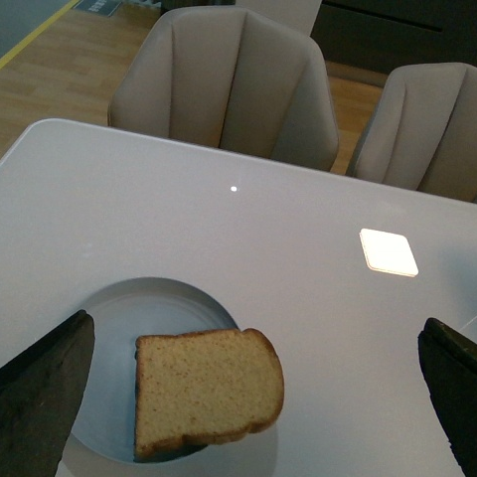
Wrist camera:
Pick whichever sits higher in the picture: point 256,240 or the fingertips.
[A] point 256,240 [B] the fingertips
[A]
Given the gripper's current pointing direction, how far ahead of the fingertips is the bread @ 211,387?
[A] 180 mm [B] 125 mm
[A]
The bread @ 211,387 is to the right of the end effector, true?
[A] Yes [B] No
[B]
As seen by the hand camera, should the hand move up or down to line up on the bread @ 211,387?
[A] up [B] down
[B]
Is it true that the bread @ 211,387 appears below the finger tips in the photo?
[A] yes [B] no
[A]
